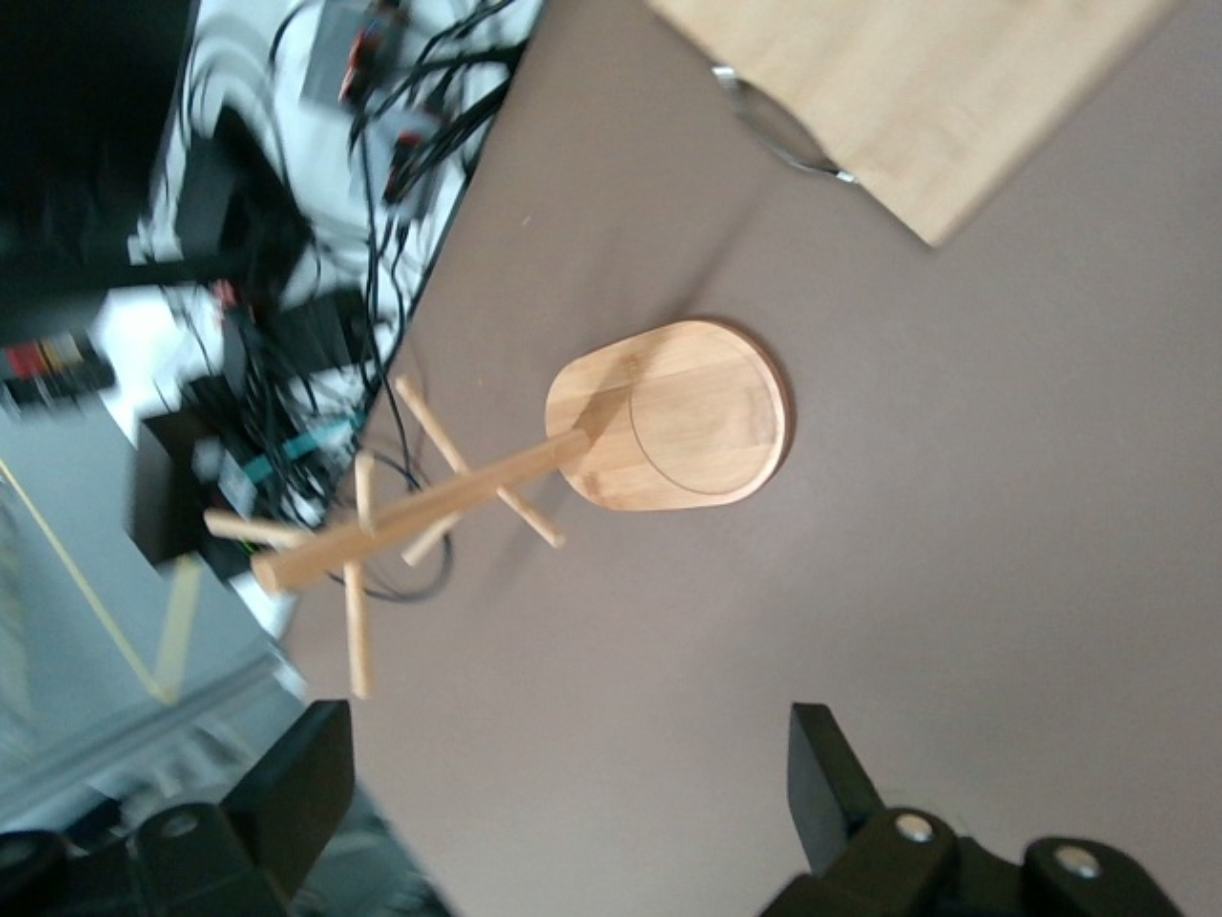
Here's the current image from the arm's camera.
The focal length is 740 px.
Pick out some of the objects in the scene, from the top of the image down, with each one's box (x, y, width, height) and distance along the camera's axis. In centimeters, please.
1. wooden board: [649, 0, 527, 245]; 39.3 cm
2. black monitor: [0, 0, 197, 346]; 61.0 cm
3. black power adapter: [263, 288, 107, 86]; 75.4 cm
4. wooden board: [546, 321, 244, 189]; 54.9 cm

